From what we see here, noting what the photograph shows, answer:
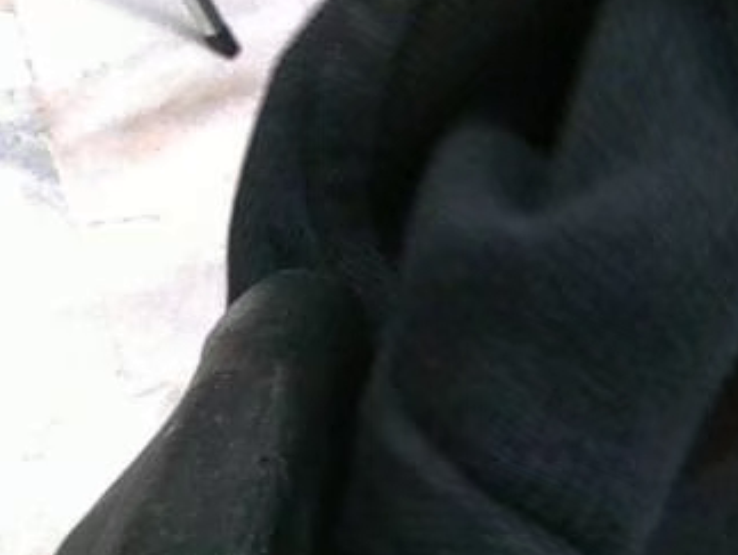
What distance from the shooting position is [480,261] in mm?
71

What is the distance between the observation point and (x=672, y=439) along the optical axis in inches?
2.69

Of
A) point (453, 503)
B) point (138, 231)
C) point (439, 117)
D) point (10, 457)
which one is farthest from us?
point (138, 231)

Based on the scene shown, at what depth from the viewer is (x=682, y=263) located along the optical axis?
0.222 feet

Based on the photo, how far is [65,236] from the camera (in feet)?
3.029

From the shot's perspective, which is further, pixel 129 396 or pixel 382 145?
pixel 129 396

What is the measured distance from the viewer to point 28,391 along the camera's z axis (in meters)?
0.835

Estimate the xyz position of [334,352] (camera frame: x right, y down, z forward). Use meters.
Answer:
(-0.003, 0.006, 0.079)

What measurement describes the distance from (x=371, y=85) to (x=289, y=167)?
0.015 metres

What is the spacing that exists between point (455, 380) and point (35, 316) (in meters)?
0.859

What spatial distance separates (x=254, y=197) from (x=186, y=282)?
32.30 inches

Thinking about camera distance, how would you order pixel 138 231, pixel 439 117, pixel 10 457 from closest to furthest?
pixel 439 117
pixel 10 457
pixel 138 231

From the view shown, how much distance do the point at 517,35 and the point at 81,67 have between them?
1.021m

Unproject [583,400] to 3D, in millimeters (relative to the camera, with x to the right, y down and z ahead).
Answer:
(16, 9, 67)

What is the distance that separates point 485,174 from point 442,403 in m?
0.021

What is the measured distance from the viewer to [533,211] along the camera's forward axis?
73 millimetres

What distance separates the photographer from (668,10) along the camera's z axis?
0.230ft

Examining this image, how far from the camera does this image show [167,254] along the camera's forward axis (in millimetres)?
932

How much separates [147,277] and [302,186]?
834 mm

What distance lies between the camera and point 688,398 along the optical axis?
0.069 meters

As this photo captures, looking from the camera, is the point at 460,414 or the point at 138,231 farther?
the point at 138,231

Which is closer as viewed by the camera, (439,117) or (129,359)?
(439,117)

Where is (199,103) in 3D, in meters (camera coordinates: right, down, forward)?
(-0.183, -0.190, 1.037)
